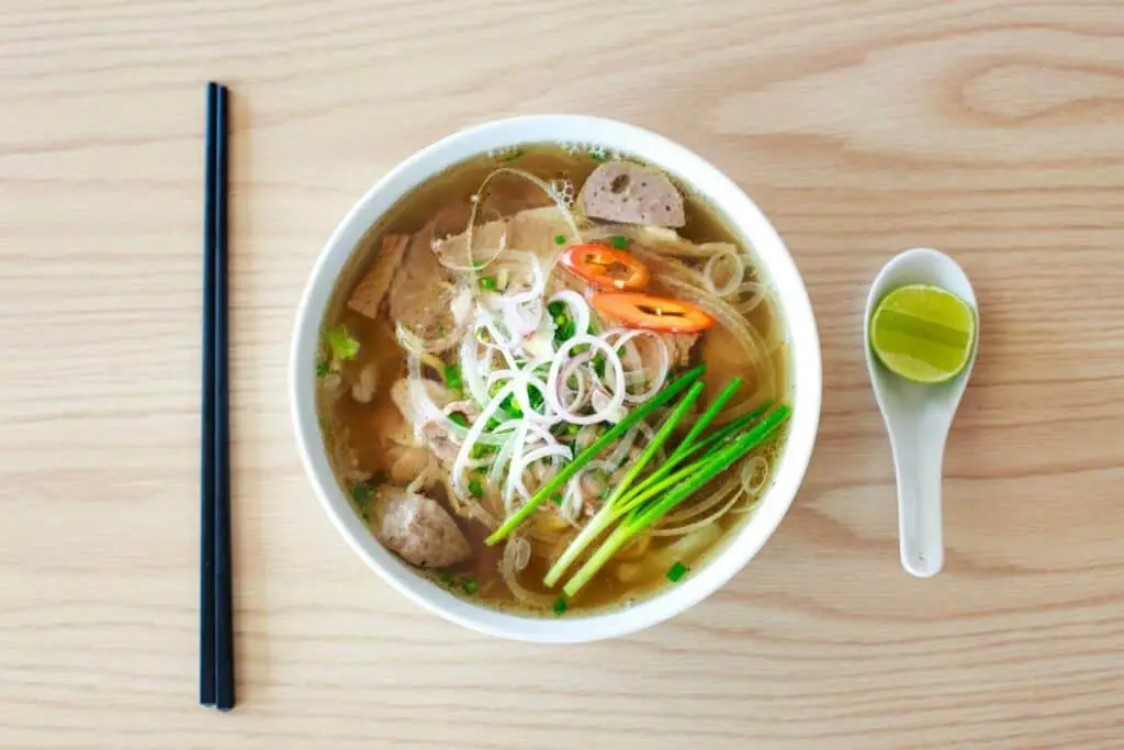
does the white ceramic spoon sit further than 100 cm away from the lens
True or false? false
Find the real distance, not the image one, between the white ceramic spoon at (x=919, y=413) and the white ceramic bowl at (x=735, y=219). ~11.2 cm
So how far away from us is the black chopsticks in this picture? ~63.0 cm
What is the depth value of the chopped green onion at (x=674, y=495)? ~59.7 cm
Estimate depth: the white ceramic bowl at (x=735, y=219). ~59.6 cm
